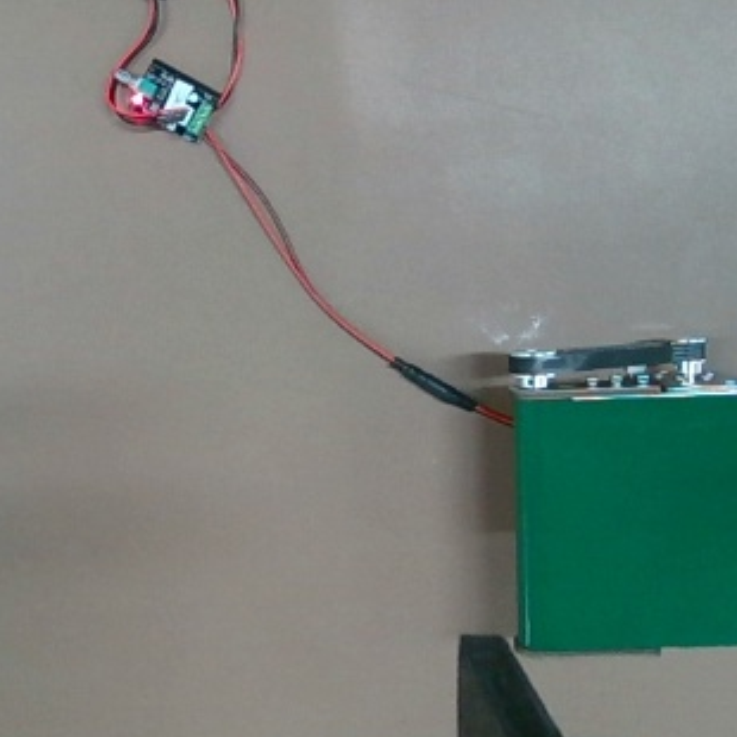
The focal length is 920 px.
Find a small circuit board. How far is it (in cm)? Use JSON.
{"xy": [177, 98], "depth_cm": 57.4}
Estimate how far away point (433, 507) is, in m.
0.602
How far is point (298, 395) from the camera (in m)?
0.600
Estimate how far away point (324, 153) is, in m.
0.586
